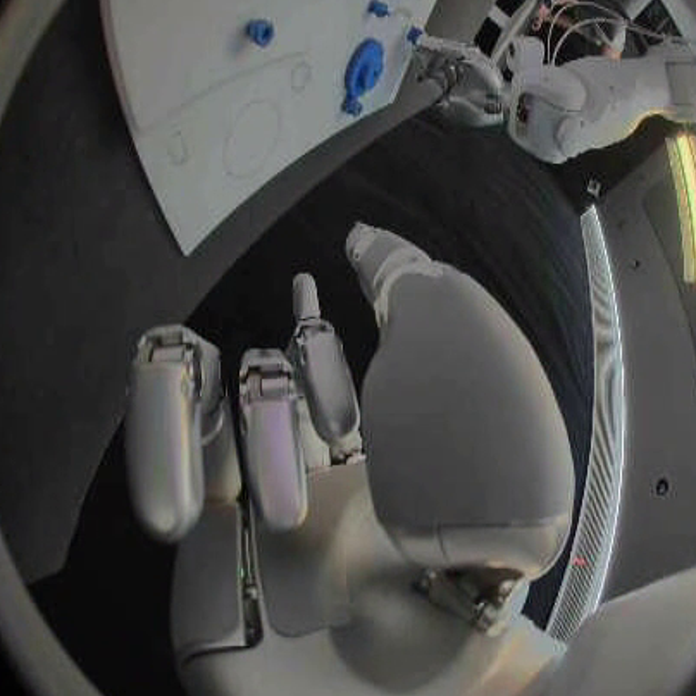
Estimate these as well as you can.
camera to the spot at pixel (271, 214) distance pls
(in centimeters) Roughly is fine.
approx. 28 cm
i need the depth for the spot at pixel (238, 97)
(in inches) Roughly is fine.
approx. 5 in
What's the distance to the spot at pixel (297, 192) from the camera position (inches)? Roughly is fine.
approx. 12 in
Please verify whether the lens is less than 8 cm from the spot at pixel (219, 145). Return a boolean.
false
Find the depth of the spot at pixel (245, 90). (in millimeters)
approx. 118 mm
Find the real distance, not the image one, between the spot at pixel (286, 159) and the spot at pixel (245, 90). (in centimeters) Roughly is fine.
approx. 10 cm
